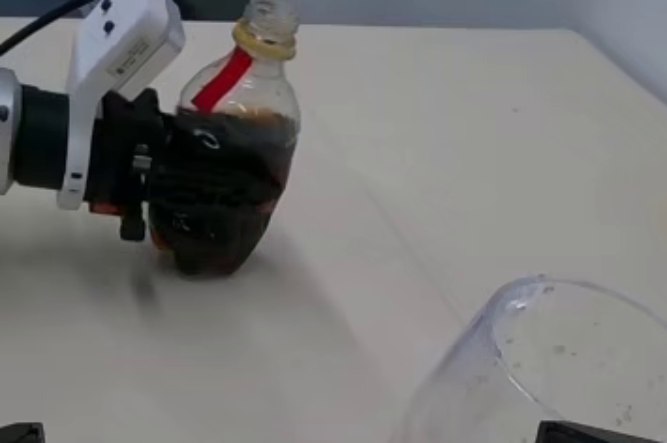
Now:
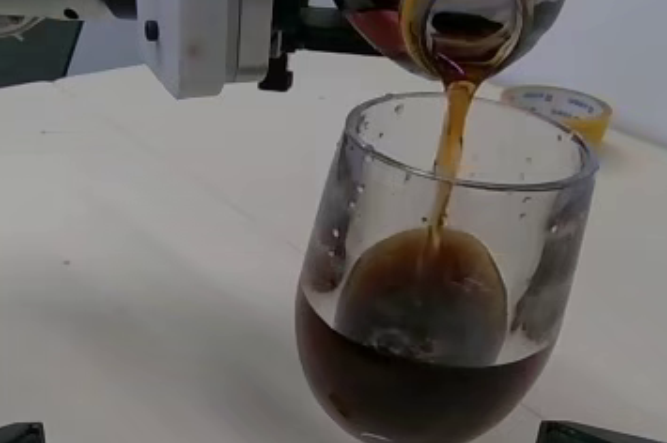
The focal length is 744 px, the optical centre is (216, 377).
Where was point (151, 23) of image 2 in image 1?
moved
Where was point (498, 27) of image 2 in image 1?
moved
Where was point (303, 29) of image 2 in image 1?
moved
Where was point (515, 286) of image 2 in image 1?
out of view
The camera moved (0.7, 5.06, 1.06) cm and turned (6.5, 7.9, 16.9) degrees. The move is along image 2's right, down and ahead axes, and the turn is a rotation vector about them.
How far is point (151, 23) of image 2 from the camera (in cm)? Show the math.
Same point in image 1: it moved, so can't triangulate
Estimated depth ≈ 23.0 cm
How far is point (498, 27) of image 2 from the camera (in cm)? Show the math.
Same point in image 1: it moved, so can't triangulate
Estimated depth ≈ 17.6 cm
